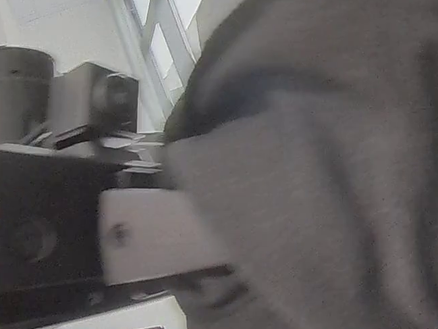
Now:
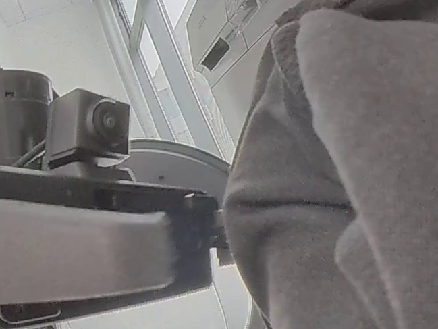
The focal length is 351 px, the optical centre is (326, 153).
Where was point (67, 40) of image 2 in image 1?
[79, 37]
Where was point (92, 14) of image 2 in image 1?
[105, 12]
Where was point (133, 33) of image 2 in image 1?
[145, 31]
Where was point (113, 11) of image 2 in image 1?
[125, 10]
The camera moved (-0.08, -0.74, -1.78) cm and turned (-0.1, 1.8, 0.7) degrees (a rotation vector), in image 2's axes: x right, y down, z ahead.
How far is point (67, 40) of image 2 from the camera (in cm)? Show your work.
Match in image 1: (79, 37)
Lens distortion: too large to triangulate
Estimated depth ≈ 329.5 cm
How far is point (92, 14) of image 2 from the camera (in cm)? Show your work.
Match in image 1: (105, 12)
Lens distortion: too large to triangulate
Estimated depth ≈ 347.9 cm
